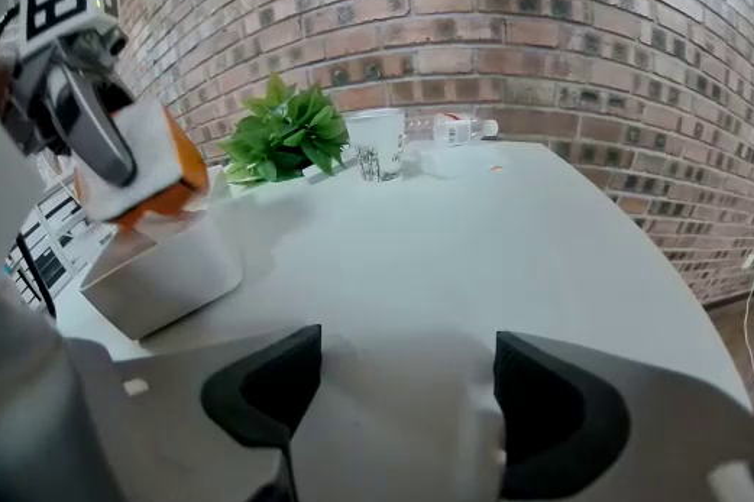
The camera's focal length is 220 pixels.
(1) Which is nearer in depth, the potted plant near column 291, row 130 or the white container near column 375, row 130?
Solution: white container
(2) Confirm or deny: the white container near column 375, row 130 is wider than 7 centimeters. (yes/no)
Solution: no
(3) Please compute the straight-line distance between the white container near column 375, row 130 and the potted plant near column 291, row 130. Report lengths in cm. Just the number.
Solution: 14.0
